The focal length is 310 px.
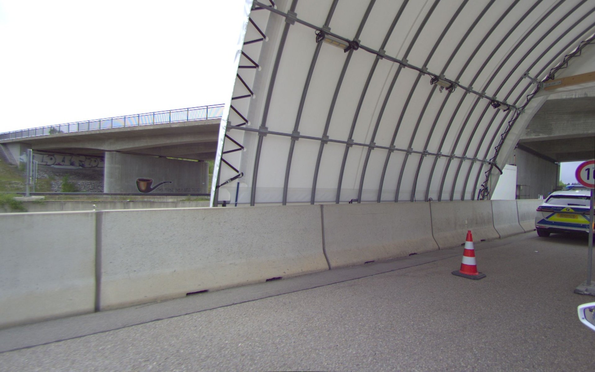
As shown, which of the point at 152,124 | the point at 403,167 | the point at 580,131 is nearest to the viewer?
the point at 403,167

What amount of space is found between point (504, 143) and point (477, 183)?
163 cm

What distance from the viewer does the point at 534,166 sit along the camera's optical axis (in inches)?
838

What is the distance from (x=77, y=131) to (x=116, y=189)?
8.68 meters

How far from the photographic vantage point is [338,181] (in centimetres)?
680

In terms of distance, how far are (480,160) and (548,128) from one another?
11057 mm

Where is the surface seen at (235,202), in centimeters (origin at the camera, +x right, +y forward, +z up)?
(-115, 548, -24)

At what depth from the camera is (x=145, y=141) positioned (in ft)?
114

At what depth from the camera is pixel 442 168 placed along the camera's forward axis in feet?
30.0

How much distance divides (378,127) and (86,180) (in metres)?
54.8

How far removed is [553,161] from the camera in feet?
80.3

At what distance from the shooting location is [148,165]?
40.1 metres

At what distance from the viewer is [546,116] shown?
56.7 feet

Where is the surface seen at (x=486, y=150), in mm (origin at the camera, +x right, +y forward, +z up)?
(6251, 10210, 1220)

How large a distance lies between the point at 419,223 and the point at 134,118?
33.5 metres

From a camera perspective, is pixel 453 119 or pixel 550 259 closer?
pixel 550 259

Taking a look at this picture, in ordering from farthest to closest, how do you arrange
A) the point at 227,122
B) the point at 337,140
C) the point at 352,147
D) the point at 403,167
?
1. the point at 403,167
2. the point at 352,147
3. the point at 337,140
4. the point at 227,122

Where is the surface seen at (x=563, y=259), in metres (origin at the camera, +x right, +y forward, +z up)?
(5.76, 6.66, -1.50)

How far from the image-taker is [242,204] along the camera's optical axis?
566 centimetres

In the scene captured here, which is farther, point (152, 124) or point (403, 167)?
point (152, 124)

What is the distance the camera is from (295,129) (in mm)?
5826

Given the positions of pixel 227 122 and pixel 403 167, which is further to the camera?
pixel 403 167

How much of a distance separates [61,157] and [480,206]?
2494 inches
